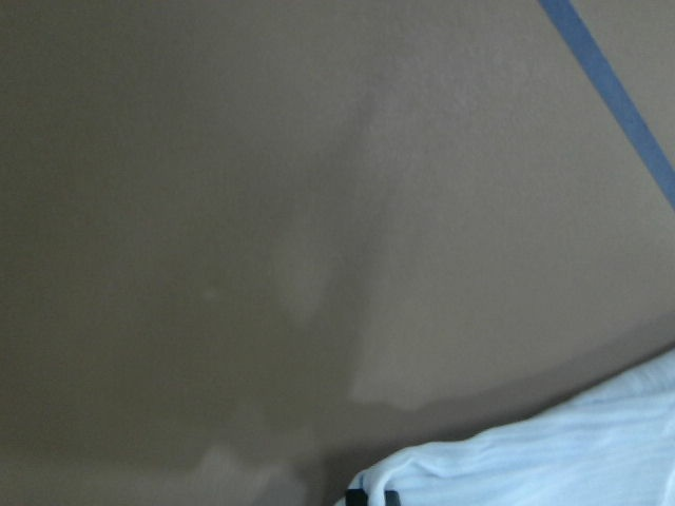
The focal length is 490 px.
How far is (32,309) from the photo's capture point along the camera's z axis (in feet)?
0.38

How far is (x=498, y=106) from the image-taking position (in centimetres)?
15.8

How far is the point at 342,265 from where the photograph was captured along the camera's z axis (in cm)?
14.5

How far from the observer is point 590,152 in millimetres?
178

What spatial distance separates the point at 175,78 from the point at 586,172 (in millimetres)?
143

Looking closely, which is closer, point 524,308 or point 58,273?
point 58,273

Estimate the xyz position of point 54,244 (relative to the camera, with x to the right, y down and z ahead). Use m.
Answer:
(-0.067, -0.003, 0.117)

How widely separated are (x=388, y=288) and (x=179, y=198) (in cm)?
6.8

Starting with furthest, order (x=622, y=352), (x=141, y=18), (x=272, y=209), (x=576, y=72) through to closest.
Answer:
(x=622, y=352)
(x=576, y=72)
(x=272, y=209)
(x=141, y=18)

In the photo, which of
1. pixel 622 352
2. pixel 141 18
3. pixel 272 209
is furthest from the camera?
pixel 622 352

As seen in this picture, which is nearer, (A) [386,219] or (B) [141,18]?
(B) [141,18]

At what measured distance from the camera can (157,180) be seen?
12.3cm

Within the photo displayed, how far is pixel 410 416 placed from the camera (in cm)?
17.0

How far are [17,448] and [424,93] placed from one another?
145 millimetres

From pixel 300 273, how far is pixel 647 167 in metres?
0.15

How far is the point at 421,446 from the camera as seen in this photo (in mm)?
173

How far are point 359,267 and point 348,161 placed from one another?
0.03 metres

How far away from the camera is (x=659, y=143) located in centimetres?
19.2

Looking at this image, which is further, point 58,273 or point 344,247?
point 344,247

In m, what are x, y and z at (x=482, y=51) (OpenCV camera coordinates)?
(0.045, -0.064, 0.152)

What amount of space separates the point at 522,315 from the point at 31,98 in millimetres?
164

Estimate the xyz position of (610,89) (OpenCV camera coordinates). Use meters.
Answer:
(0.099, -0.061, 0.177)

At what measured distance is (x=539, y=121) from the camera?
6.54 inches
